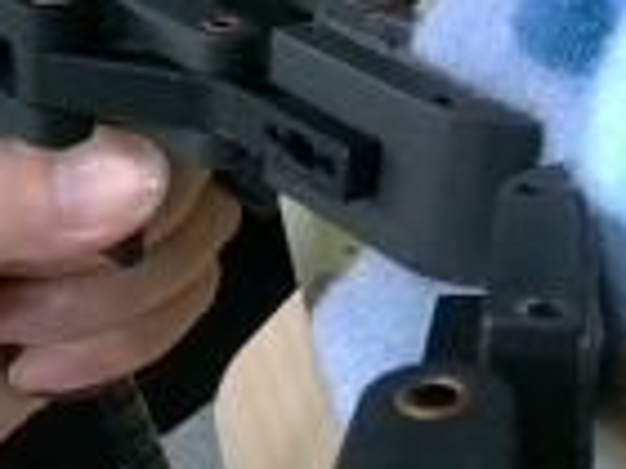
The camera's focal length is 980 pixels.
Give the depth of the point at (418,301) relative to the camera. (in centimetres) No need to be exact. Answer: about 13 centimetres
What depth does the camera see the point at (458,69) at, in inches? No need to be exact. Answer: about 5 inches
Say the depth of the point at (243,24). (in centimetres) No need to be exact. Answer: about 14 centimetres
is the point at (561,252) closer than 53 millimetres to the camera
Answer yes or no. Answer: no
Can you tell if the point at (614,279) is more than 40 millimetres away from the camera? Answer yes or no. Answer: yes
